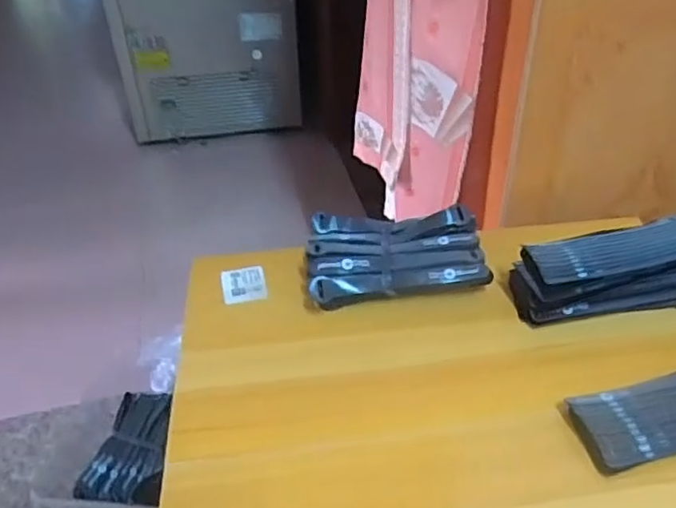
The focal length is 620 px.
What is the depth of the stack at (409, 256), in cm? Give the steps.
Edge pixels: (306, 263), (484, 253)
Real span ≈ 21.1 cm
Span in pixels = √((484 − 306)² + (263 − 253)²) = 178 px
Depth = focal length × real span ÷ span in pixels = 620 × 21.1 ÷ 178 = 73.5 cm
